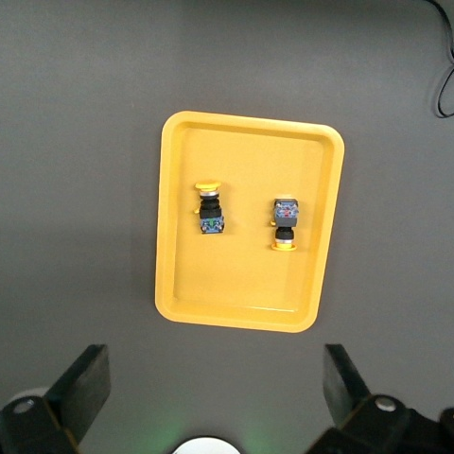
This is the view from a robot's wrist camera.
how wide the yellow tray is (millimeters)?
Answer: 264
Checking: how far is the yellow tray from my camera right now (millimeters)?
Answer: 613
